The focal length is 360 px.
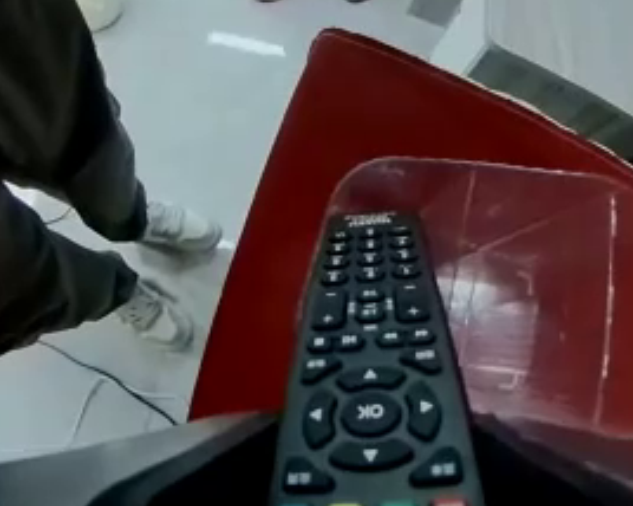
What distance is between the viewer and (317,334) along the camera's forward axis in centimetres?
12.1

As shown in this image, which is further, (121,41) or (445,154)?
(121,41)

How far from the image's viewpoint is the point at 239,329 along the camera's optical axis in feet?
0.60

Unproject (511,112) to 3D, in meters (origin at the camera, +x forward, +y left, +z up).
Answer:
(0.229, -0.144, 0.107)

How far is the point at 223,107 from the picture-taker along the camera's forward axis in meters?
1.02

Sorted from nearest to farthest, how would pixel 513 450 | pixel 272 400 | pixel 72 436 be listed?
pixel 513 450 → pixel 272 400 → pixel 72 436

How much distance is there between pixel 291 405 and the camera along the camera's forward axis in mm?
107

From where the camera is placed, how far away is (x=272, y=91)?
1040 mm

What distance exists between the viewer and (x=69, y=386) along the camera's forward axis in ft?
2.86

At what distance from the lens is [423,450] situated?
87 mm

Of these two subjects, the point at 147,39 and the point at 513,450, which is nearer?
the point at 513,450

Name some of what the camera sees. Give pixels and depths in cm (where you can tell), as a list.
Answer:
- black remote control [369,452]: 8.9 cm
- clear plastic tray [565,287]

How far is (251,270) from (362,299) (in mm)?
81

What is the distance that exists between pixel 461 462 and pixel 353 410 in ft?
0.11

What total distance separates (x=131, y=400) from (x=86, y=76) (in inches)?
32.48

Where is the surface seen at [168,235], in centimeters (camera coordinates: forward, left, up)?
(87.1, 36.8, 4.3)

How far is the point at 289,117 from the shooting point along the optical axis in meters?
0.21

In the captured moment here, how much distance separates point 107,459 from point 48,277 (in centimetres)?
49.9
